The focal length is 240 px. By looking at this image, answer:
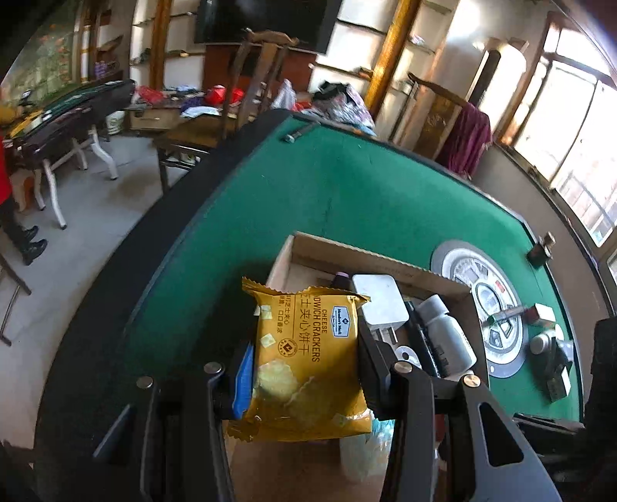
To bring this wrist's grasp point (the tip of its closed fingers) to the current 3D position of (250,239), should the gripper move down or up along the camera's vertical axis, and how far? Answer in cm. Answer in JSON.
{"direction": "up", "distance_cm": 5.5}

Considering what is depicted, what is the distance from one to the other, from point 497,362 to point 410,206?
27.4cm

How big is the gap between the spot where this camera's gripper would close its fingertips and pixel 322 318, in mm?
32

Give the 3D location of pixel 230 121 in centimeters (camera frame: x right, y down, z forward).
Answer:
(-35.2, -63.1, 91.2)

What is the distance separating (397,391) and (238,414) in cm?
5.5

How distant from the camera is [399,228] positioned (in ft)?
1.021

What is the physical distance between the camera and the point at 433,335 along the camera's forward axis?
186 millimetres

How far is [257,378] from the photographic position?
8.6 centimetres

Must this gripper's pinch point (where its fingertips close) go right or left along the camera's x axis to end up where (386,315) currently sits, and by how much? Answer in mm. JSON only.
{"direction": "right", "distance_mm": 65}

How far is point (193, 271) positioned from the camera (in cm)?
19.7

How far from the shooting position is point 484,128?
2.660ft

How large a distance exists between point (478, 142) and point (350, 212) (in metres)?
1.142

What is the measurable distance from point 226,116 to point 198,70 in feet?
5.746

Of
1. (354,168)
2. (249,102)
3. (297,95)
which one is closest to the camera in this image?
(354,168)

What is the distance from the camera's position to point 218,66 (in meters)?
1.557

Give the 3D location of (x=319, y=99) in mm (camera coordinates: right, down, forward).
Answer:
(89, -1260, 1561)

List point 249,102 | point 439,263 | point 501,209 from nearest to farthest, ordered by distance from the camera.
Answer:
point 439,263 < point 501,209 < point 249,102

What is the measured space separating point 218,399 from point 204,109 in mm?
1855

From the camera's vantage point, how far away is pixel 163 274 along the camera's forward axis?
18.6cm

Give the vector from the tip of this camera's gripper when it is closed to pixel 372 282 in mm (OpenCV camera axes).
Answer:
(57, -15, 73)

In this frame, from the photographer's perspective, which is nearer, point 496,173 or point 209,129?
point 209,129

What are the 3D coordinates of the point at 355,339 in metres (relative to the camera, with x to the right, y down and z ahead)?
(0.021, 0.034, 0.097)

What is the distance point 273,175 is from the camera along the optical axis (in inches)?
12.58

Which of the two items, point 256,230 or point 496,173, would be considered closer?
point 256,230

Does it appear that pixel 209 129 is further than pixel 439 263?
Yes

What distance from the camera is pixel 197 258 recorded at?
0.679 ft

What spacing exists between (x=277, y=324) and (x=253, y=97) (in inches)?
40.53
